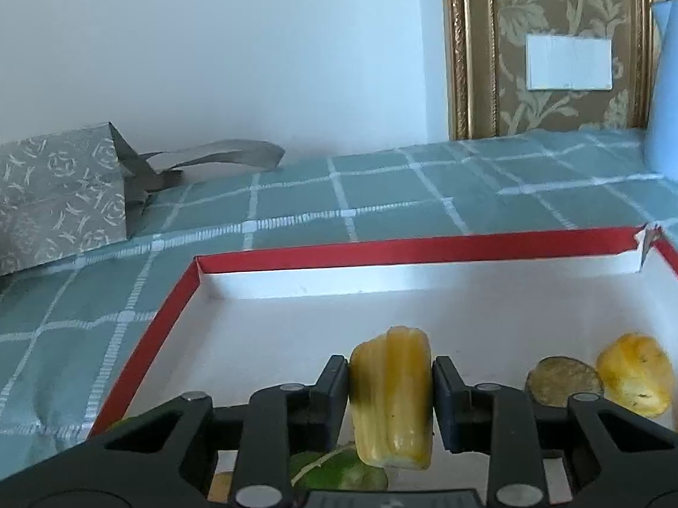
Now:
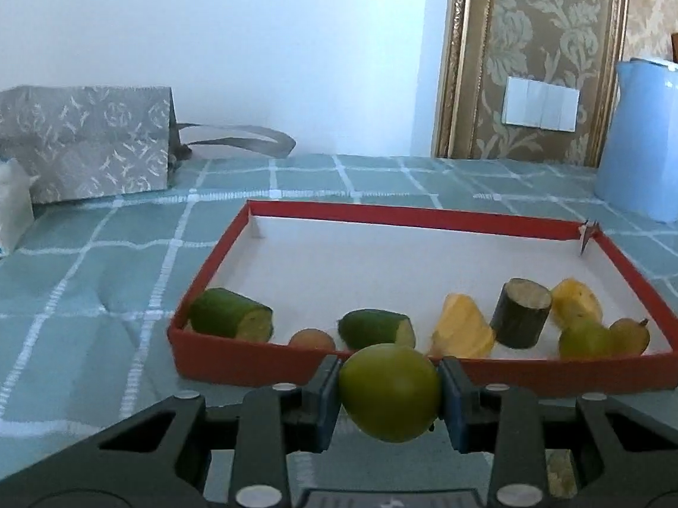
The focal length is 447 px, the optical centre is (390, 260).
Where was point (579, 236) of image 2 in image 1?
[637, 246]
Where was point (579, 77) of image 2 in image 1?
[608, 25]
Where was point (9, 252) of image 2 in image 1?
out of view
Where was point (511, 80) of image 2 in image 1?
[530, 38]
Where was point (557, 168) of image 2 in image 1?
[597, 136]
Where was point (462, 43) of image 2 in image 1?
[465, 3]
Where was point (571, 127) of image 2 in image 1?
[608, 84]
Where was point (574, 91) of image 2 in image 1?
[605, 41]
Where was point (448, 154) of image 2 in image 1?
[469, 134]
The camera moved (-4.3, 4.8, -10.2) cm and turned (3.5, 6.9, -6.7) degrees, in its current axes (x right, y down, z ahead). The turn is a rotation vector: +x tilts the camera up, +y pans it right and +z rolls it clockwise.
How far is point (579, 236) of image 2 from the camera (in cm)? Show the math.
In image 1: (637, 246)
Lens distortion: too large to triangulate
Depth by eye ≈ 40.1 cm
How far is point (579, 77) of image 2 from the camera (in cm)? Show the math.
In image 1: (608, 25)
Lens distortion: too large to triangulate
Depth by eye ≈ 78.1 cm
